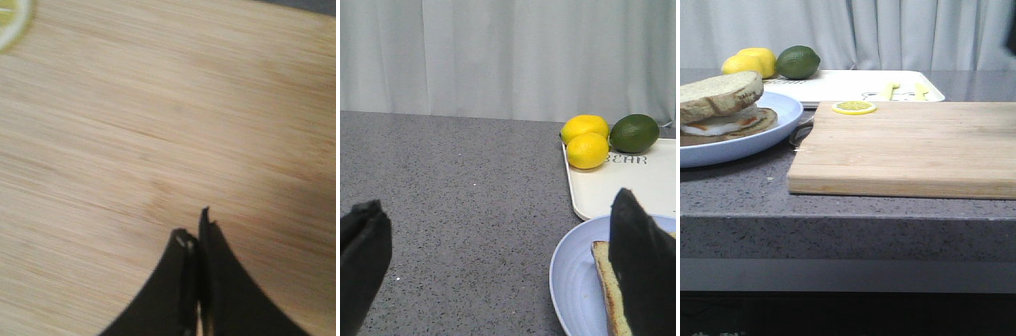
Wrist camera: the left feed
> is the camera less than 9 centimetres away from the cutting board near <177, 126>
Nope.
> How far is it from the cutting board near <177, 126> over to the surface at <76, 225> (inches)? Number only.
3.0
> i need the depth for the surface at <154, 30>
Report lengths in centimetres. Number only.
21.5
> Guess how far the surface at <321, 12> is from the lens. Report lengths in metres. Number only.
0.213
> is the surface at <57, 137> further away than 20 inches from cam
Nope.
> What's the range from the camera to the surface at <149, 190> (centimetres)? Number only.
21.4
